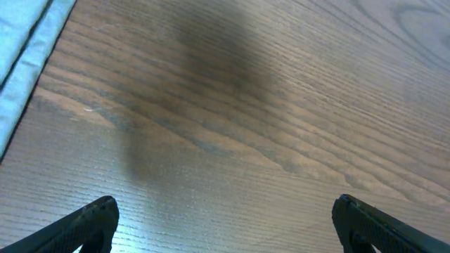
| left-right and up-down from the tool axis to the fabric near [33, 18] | Left: 147 millimetres; up: 71 millimetres |
